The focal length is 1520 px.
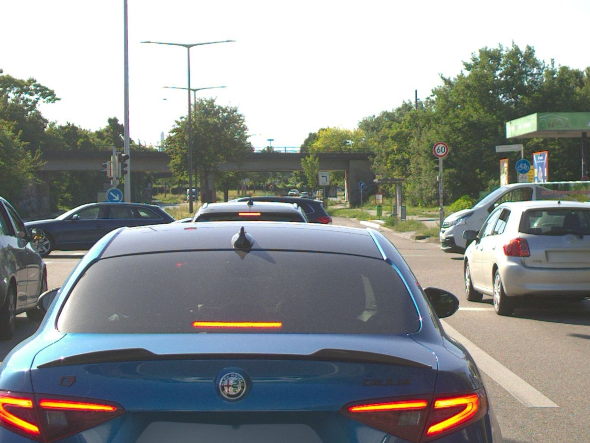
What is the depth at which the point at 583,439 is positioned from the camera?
9843 mm

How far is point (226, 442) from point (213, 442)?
0.04 m

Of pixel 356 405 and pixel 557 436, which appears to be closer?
pixel 356 405

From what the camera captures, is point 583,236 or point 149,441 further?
point 583,236

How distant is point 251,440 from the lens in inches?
180

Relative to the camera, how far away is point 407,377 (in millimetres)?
4741

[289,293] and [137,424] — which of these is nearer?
[137,424]

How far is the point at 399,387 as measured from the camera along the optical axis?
4.64m

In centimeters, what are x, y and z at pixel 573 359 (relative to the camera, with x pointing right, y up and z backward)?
(272, -134, -1482)

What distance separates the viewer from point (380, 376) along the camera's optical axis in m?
4.63

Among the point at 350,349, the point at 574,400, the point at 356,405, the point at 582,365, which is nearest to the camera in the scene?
the point at 356,405

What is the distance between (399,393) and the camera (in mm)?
4641

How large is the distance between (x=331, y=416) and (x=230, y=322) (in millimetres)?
422

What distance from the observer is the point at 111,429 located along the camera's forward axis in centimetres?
458

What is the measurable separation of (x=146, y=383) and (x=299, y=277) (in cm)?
84

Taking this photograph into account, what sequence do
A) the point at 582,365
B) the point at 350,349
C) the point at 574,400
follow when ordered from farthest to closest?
the point at 582,365 → the point at 574,400 → the point at 350,349

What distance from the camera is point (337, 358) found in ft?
15.4

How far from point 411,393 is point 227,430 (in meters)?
0.57

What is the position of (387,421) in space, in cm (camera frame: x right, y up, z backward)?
(28, -60, -461)

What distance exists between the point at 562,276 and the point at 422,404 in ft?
49.0

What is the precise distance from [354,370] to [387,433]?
0.81 feet

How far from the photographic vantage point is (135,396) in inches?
180

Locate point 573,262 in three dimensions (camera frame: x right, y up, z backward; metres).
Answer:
(3.55, -0.51, -19.36)
